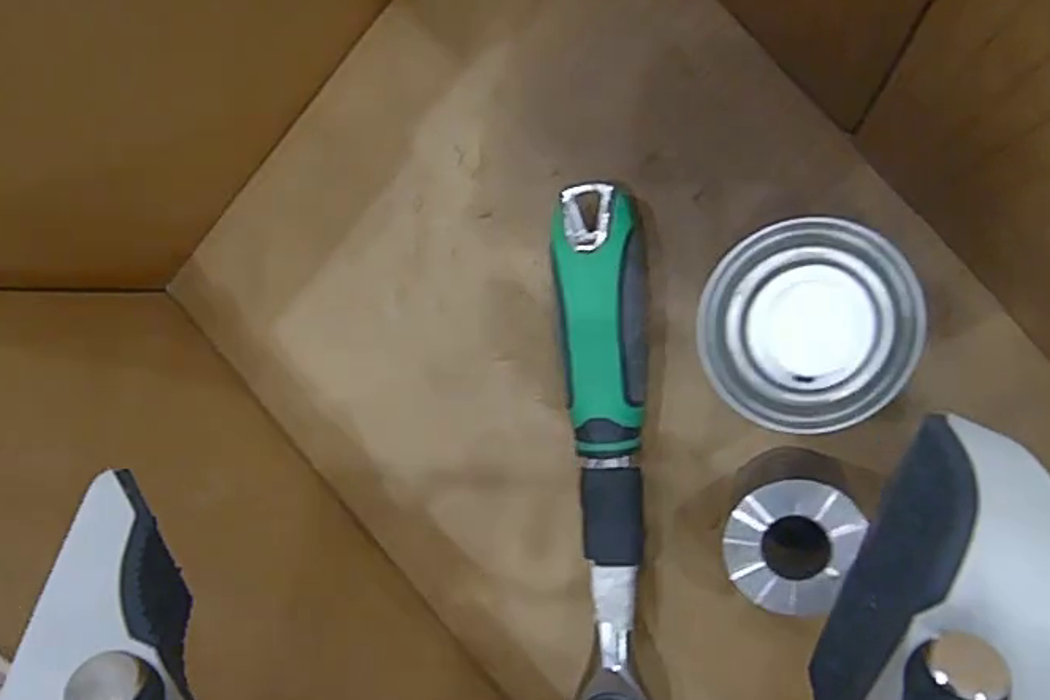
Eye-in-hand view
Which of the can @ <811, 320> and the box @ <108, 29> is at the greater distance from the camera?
the box
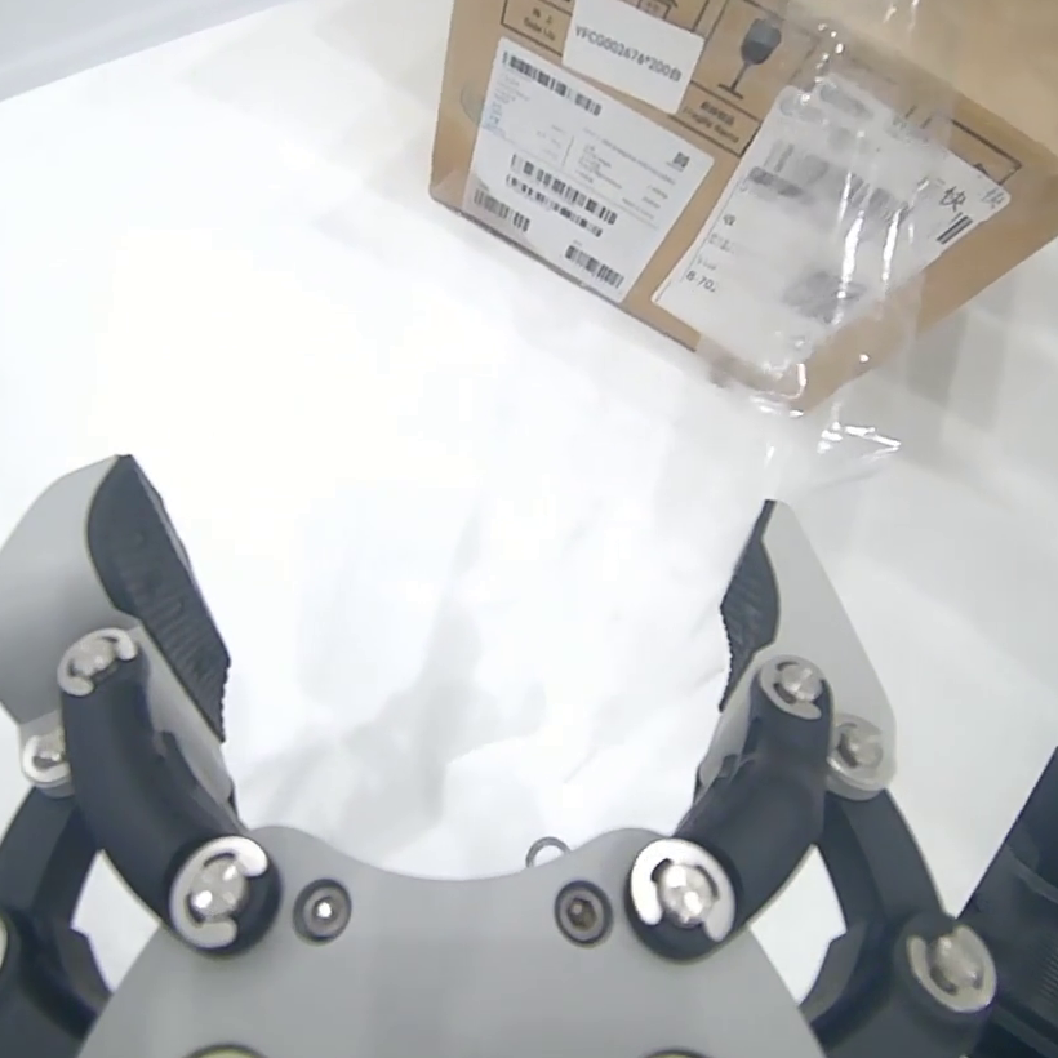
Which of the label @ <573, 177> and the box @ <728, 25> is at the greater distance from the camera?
the label
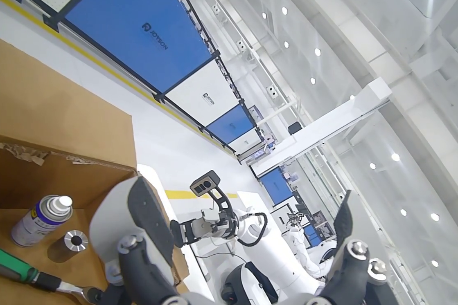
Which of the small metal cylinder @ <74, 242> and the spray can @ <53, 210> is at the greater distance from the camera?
the small metal cylinder
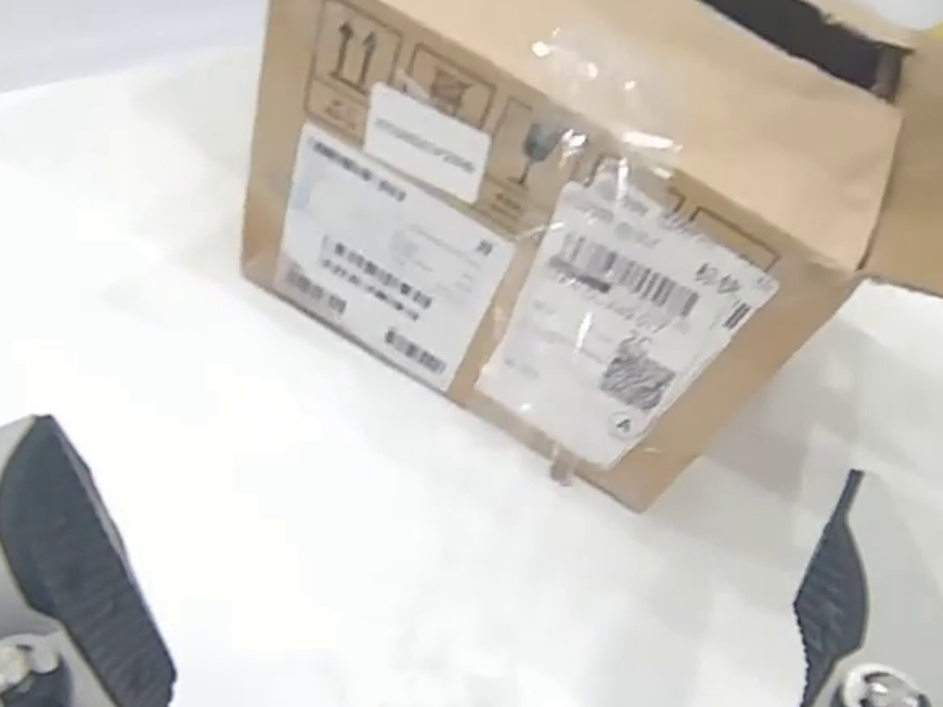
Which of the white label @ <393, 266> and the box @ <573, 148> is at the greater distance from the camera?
the white label
